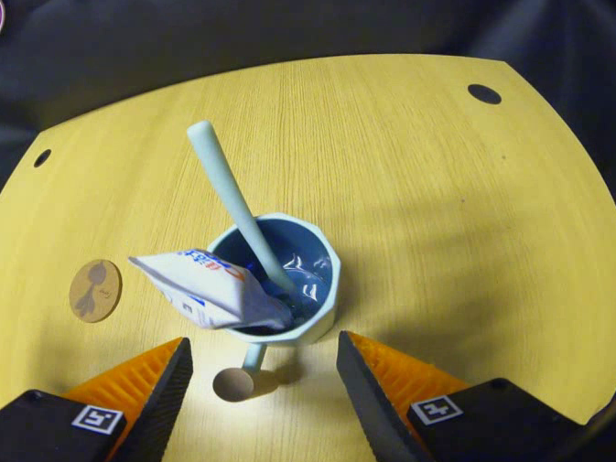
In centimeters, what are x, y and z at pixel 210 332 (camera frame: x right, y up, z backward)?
(-8.2, -10.2, -23.2)

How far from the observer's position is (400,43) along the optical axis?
1.266 feet

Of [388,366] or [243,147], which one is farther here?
[243,147]

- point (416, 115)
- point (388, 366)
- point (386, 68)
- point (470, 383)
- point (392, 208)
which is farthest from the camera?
point (386, 68)

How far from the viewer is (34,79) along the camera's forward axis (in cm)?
29.1

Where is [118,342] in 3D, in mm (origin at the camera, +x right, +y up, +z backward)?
(-184, -133, -230)

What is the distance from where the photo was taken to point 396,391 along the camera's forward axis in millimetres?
94

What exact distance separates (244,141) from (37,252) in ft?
1.202

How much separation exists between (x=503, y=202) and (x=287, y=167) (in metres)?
0.238

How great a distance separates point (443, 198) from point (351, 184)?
0.312 ft

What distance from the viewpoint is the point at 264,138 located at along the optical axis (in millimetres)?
337

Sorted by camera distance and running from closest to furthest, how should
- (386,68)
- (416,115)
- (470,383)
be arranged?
(470,383) < (416,115) < (386,68)

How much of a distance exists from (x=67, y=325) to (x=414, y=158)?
17.73 inches

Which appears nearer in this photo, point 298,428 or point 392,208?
point 298,428

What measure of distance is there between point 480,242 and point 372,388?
0.203 meters

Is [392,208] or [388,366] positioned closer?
[388,366]

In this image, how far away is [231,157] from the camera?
0.329m

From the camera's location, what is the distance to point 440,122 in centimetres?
31.5

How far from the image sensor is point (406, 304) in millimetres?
226

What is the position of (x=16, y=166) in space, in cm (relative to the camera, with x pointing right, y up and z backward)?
(-71.0, 17.7, -43.6)

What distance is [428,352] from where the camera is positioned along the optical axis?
204 millimetres

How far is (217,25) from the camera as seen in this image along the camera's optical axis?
1.086 feet

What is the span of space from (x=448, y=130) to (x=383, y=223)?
0.558 ft
